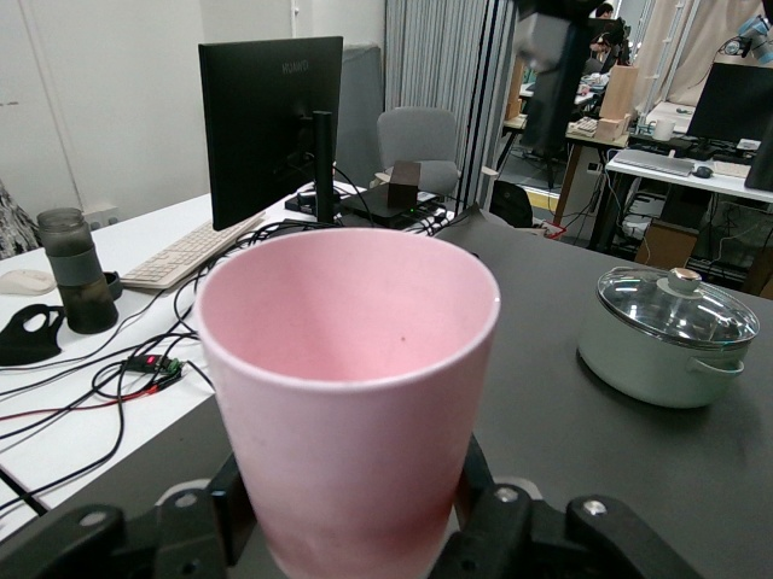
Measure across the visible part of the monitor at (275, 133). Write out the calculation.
Physical size ≈ 31.2 cm
Opposite edges: (270, 41), (280, 198)
Size in the image = √((280 − 270)² + (198 − 41)²) = 157 px
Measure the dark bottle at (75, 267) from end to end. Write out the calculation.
Physical size ≈ 22.2 cm
Opposite edges: (56, 209), (97, 332)
Size in the image = √((97 − 56)² + (332 − 209)²) = 130 px
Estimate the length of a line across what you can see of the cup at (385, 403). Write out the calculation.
Physical size ≈ 5.4 cm
Opposite edges: (219, 403), (477, 403)
Size in the image = 477 − 219 = 258 px
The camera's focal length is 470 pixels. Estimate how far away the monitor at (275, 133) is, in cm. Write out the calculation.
Distance from the camera = focal length × physical size ÷ size in the image = 470 × 31.2 ÷ 157 = 93.4 cm
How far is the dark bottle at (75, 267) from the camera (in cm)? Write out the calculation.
Distance from the camera = focal length × physical size ÷ size in the image = 470 × 22.2 ÷ 130 = 80.3 cm
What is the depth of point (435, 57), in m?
2.305
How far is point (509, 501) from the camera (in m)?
0.110
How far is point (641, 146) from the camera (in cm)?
230.7
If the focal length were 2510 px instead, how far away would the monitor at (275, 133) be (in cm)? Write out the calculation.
Distance from the camera = focal length × physical size ÷ size in the image = 2510 × 31.2 ÷ 157 = 498.8 cm
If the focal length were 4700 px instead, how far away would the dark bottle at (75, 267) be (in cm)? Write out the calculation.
Distance from the camera = focal length × physical size ÷ size in the image = 4700 × 22.2 ÷ 130 = 802.6 cm
